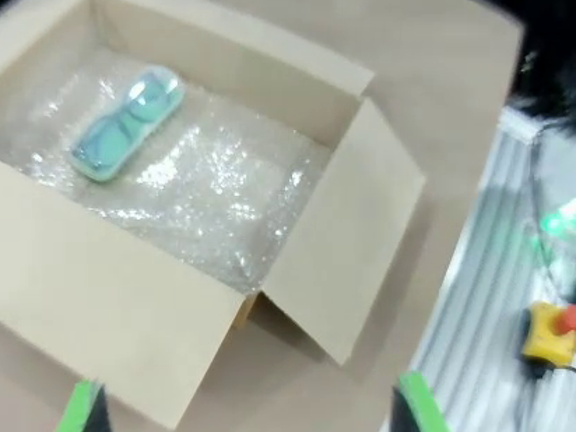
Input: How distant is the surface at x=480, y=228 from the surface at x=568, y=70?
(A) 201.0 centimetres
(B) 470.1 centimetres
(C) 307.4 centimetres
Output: A
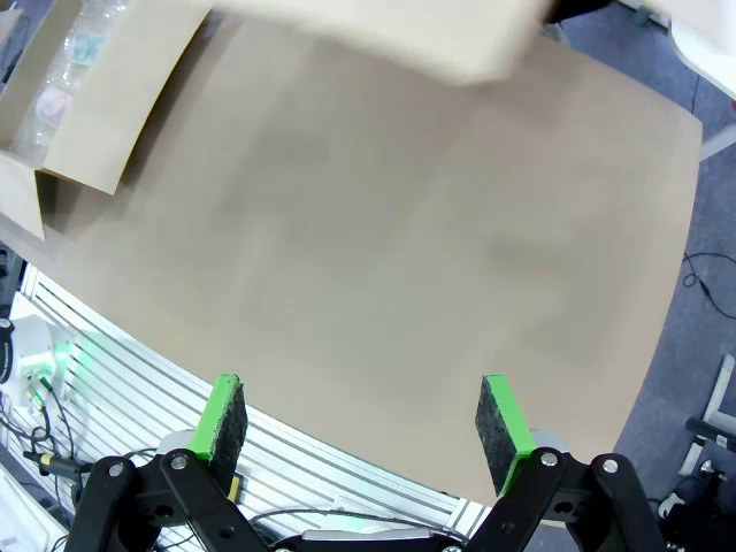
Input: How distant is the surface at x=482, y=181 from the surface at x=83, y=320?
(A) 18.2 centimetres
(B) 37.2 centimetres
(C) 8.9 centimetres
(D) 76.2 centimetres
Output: D
